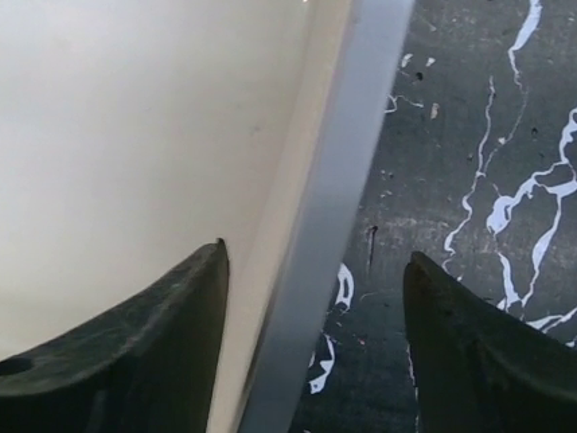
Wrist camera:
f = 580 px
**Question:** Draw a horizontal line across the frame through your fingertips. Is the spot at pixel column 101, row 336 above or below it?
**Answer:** below

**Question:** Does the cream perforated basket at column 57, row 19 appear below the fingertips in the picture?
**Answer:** no

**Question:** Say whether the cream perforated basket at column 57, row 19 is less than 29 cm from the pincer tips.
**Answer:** yes

